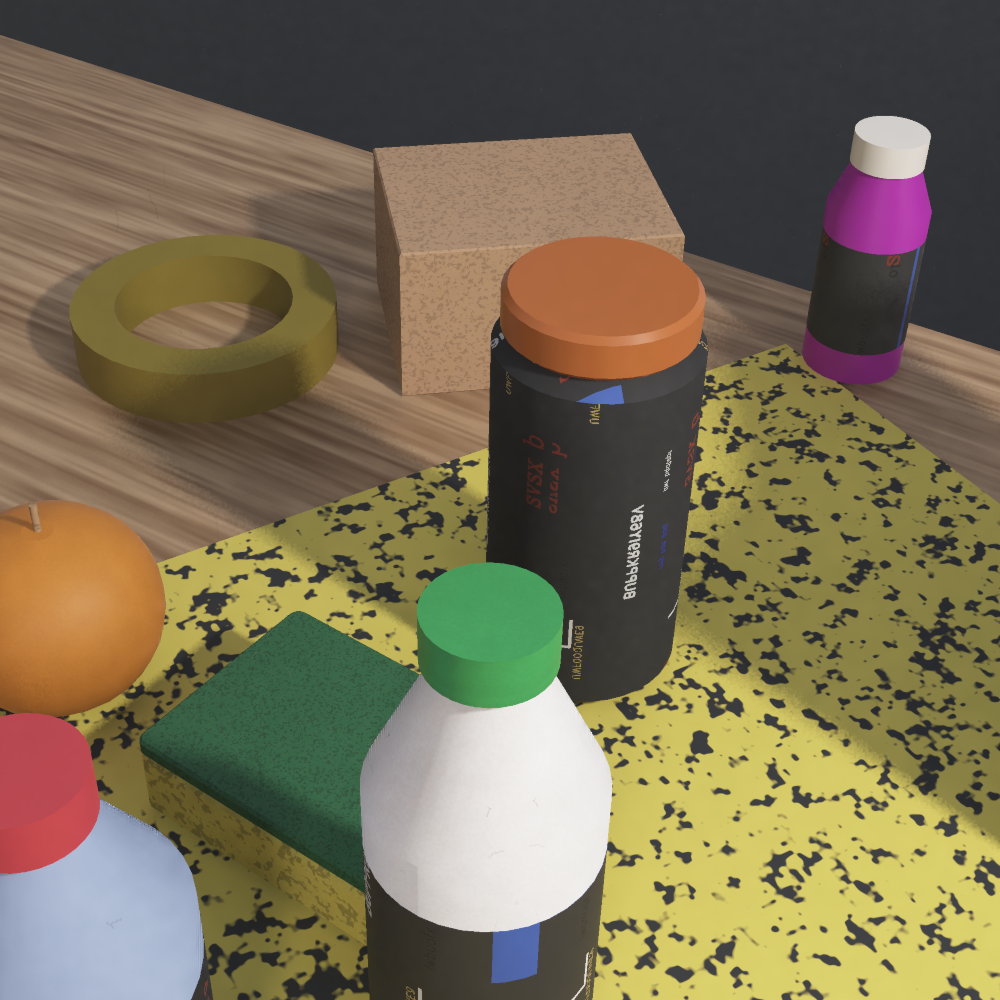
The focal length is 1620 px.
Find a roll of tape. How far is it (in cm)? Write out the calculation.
Pixel: (207, 372)
Edges: (73, 339), (337, 318)
Span in pixels = √((337 - 73)² + (339 - 318)²) = 265 px
True span ≈ 11.0 cm
Depth = focal length × true span / span in pixels = 1620 × 11.0 / 265 = 67.2 cm
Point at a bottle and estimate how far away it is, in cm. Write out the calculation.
Pixel: (870, 254)
Edges: (845, 382), (896, 117)
Span in pixels = √((896 - 845)² + (382 - 117)²) = 270 px
True span ≈ 11.3 cm
Depth = focal length × true span / span in pixels = 1620 × 11.3 / 270 = 67.8 cm
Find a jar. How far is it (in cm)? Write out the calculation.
Pixel: (598, 446)
Edges: (488, 456), (692, 481)
Span in pixels = √((692 - 488)² + (481 - 456)²) = 206 px
True span ≈ 6.3 cm
Depth = focal length × true span / span in pixels = 1620 × 6.3 / 206 = 49.5 cm
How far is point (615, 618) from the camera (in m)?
0.518
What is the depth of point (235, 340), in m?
0.719
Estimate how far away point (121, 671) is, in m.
0.514
